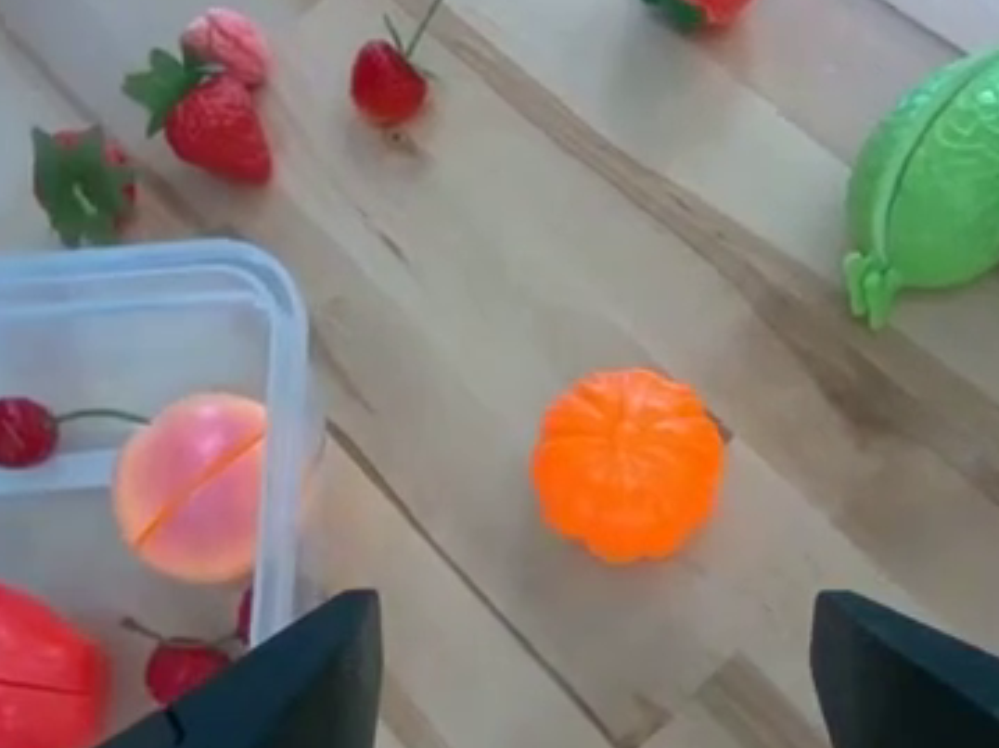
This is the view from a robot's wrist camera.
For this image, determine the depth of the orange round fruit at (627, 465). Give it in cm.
23.3 centimeters
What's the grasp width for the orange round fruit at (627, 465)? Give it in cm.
5.2 centimeters
